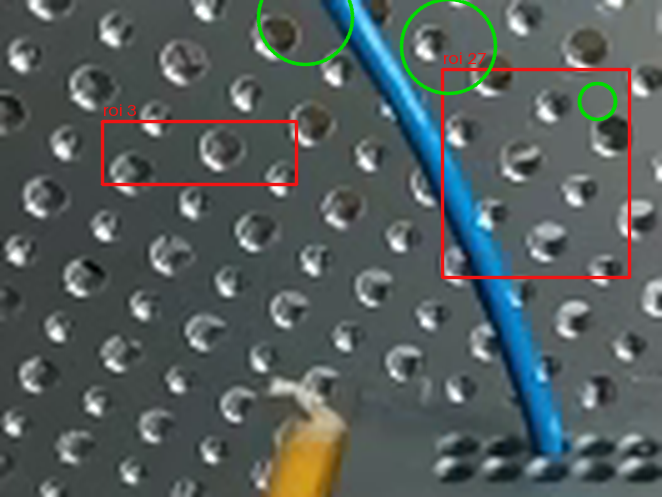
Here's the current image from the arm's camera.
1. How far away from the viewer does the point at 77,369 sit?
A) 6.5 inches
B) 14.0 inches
B
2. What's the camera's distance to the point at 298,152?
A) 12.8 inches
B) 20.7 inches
A
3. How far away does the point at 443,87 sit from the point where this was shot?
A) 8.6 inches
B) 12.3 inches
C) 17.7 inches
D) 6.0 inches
B
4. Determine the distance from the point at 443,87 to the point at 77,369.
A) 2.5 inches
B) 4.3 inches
B
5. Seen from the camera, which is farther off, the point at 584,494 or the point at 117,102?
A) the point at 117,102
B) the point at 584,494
A
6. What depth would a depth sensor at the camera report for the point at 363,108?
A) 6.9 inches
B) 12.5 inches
B
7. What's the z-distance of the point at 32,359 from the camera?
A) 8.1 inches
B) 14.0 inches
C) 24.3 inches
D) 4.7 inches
B
